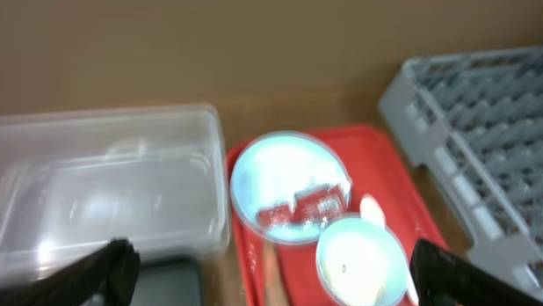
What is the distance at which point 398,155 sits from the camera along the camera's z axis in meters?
0.517

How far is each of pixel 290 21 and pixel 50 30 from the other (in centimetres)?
34.0

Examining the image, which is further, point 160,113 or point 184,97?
point 184,97

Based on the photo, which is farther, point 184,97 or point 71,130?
point 184,97

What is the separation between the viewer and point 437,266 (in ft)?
0.260

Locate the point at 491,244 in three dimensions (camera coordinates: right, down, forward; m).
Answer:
(0.306, 0.128, 0.389)

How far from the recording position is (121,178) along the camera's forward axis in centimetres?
43.9

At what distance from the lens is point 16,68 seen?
419 mm

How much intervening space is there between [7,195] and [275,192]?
0.383 metres

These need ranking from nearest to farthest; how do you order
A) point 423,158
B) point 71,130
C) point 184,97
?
point 71,130 < point 423,158 < point 184,97

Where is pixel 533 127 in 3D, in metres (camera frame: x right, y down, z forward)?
(0.487, -0.047, 0.518)

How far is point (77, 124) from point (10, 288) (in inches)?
8.00

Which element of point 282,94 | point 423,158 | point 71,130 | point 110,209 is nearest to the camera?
point 71,130

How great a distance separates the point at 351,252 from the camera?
40.0 centimetres

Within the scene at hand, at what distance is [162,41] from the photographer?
0.434 metres

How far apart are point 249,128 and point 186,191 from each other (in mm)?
161

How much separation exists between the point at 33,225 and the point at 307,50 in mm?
497

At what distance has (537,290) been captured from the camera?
0.345 m

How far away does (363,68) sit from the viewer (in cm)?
57.4

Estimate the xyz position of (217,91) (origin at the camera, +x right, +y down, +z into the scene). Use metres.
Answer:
(-0.102, -0.116, 0.542)

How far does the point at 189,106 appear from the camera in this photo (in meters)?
0.538

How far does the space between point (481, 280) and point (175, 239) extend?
38.9cm
